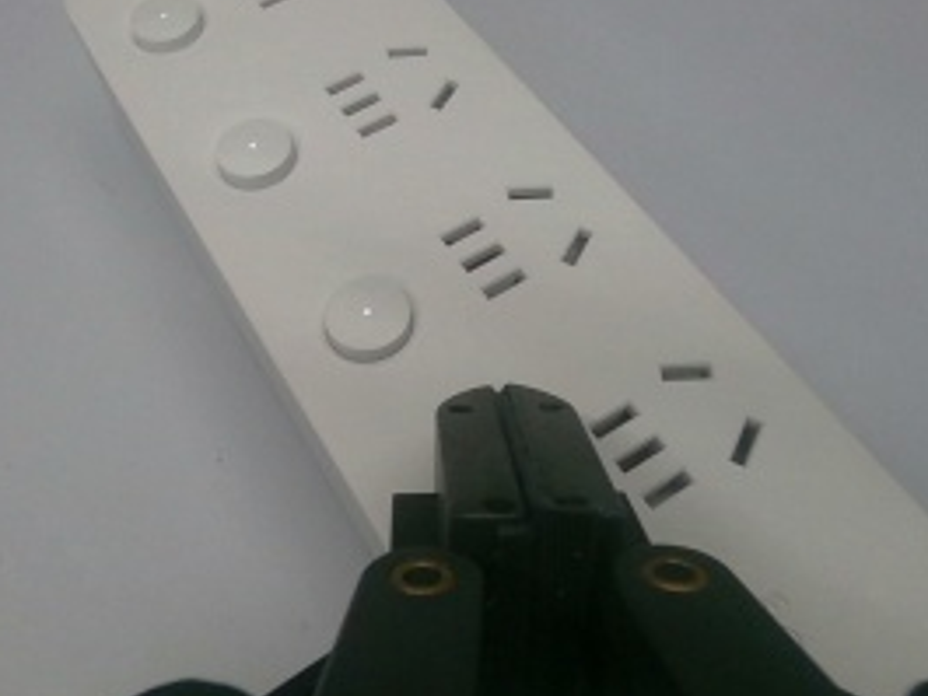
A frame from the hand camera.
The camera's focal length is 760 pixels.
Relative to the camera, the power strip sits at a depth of 13 centimeters.
